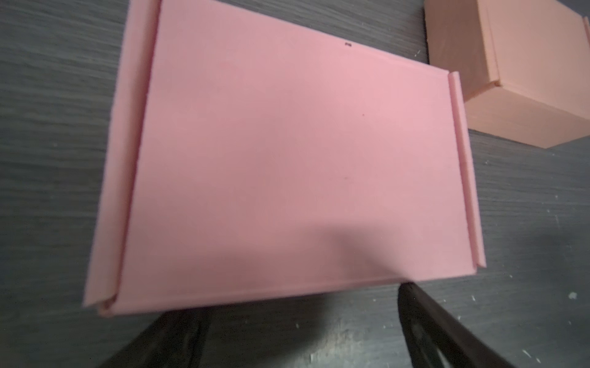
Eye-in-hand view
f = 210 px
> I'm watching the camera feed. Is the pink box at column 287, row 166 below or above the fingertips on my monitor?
above
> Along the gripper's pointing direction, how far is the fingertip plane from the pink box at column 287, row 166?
1.5 centimeters
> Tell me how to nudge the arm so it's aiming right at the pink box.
left: 0.5 centimeters, up: 5.4 centimeters
